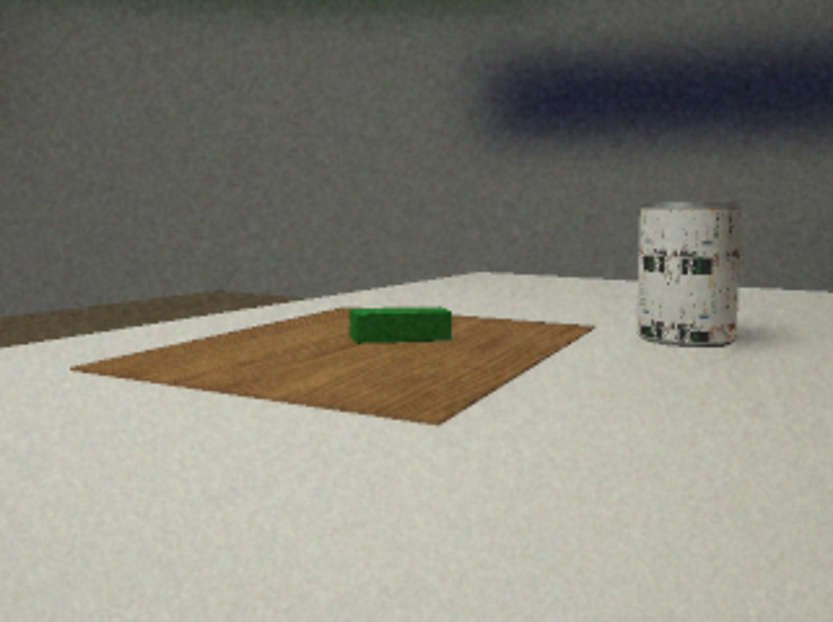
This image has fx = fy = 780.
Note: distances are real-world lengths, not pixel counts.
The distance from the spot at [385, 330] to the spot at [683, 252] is 231 millimeters.
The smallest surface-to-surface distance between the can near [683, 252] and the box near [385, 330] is 154 millimeters.
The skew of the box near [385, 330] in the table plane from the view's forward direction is 73°.
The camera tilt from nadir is 82°.
